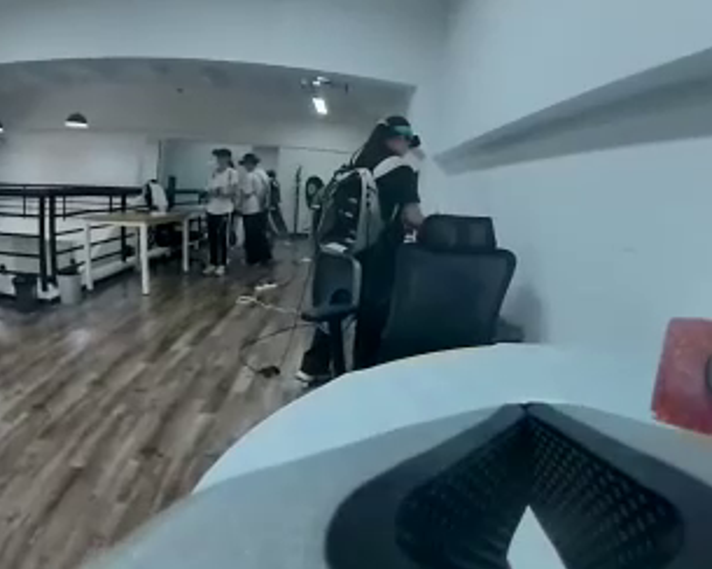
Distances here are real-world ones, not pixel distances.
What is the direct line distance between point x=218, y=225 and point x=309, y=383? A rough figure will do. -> Around 10 ft.
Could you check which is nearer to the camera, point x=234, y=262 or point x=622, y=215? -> Point x=622, y=215, by the look of it.
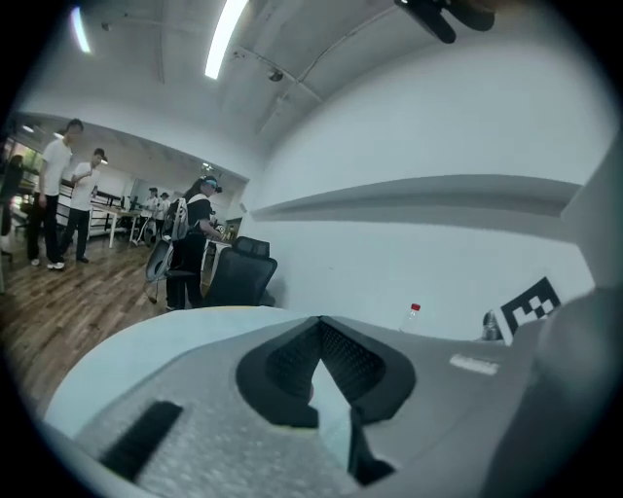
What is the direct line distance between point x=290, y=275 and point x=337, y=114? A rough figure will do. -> Around 6 ft.
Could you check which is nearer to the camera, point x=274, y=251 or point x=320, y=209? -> Point x=320, y=209, by the look of it.
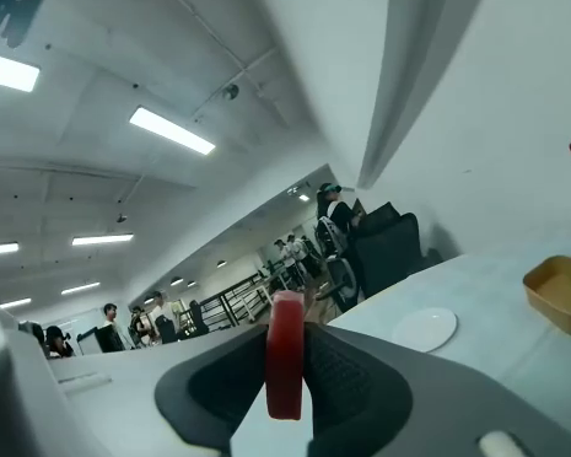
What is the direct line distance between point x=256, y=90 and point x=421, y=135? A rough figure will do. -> Around 8 ft.
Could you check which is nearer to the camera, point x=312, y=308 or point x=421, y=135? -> Point x=421, y=135, by the look of it.
